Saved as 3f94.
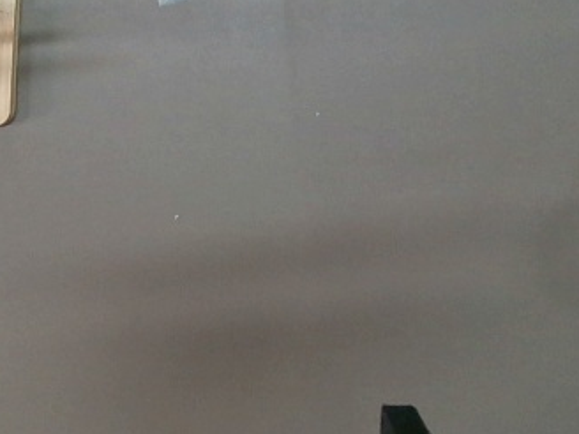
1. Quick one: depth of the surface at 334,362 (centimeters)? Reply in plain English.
The surface at 334,362 sits 60.1 cm from the camera.
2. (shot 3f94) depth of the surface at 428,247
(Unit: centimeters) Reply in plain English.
The surface at 428,247 sits 58.8 cm from the camera.
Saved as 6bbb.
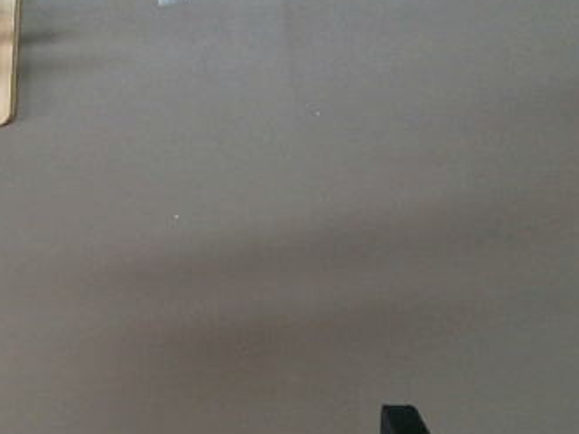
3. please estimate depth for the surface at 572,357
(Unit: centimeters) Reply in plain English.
The picture puts the surface at 572,357 at a depth of 60.9 cm.
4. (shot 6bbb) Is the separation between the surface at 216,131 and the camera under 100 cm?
yep
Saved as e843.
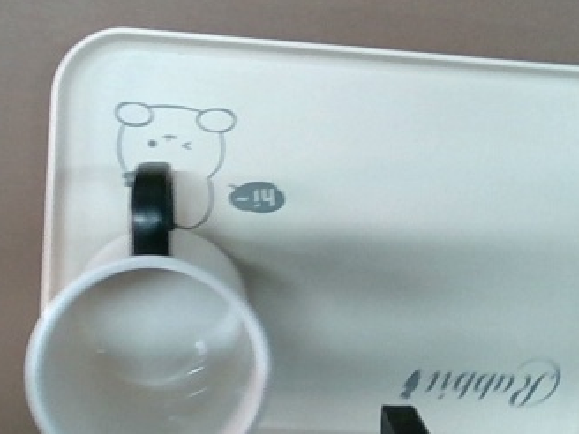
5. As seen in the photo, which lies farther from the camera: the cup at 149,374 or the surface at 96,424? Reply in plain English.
In this photo, of the cup at 149,374 and the surface at 96,424, the more distant one is the cup at 149,374.
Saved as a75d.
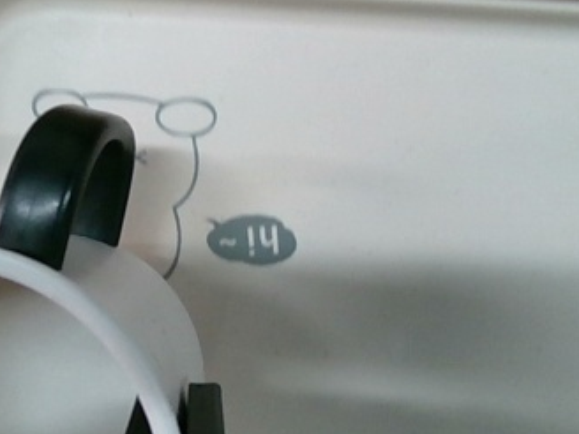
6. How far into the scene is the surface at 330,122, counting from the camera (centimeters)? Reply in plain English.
From the viewpoint of this photo, the surface at 330,122 is 21.8 cm away.
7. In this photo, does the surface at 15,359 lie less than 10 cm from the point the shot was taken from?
nope
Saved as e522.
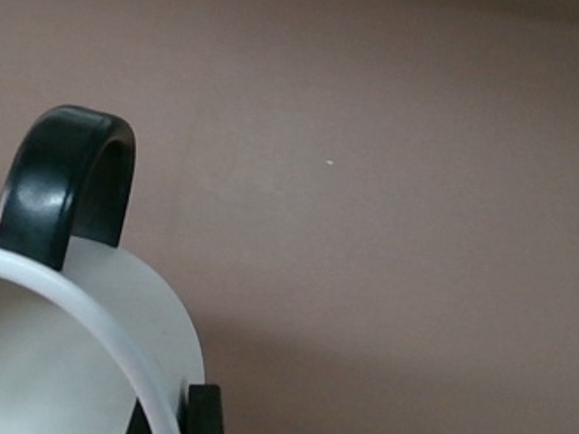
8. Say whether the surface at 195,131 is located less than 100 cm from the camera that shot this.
yep
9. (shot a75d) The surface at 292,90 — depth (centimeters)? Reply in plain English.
The distance between the lens and the surface at 292,90 is 21.7 cm.
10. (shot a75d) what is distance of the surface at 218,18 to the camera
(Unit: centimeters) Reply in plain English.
As far as I can tell, the surface at 218,18 is 21.3 cm from the camera.
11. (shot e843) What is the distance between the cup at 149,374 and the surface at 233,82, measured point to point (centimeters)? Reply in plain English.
A string stretched from the cup at 149,374 to the surface at 233,82 would measure 15.7 cm.
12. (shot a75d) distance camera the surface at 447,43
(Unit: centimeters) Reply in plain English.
The surface at 447,43 lies at roughly 21.7 cm from the camera.
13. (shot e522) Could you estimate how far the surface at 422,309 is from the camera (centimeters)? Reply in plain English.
In camera coordinates, the surface at 422,309 has a depth of 50.2 cm.
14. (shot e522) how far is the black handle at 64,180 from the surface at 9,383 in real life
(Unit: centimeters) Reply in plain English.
Straight-line distance, the surface at 9,383 to the black handle at 64,180: 7.7 cm.
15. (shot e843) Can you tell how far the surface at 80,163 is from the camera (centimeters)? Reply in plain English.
The z-distance from the camera to the surface at 80,163 is 33.4 cm.
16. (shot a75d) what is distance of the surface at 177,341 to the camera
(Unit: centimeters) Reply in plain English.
The surface at 177,341 is at a depth of 17.2 cm.
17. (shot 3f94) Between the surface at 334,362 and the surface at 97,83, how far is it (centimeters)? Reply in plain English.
In the real scene, the surface at 97,83 and the surface at 334,362 are separated by 31.0 cm, point to point.
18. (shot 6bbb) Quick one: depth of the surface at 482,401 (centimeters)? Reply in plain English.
Seen from the camera, the surface at 482,401 lies at a depth of 61.2 cm.
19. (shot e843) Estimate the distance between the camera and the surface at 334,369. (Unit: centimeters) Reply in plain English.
The distance between the camera and the surface at 334,369 comes out to 37.6 cm.
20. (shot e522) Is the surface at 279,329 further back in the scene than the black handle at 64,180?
yep
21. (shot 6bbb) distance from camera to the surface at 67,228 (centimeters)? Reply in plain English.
The picture puts the surface at 67,228 at a depth of 57.3 cm.
